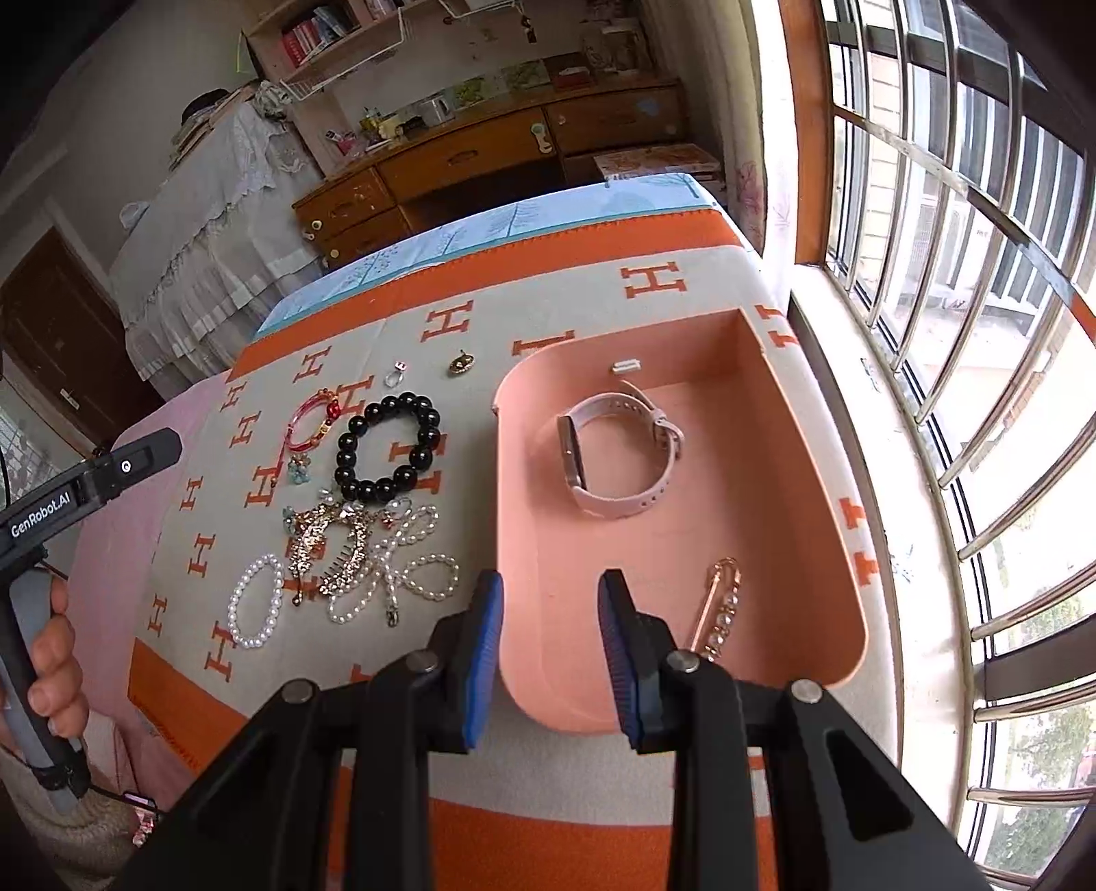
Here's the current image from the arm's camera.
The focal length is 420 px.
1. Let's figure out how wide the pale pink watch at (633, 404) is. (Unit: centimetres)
5.8
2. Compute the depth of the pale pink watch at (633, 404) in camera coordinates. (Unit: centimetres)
21.5
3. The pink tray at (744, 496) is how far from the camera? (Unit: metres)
0.187
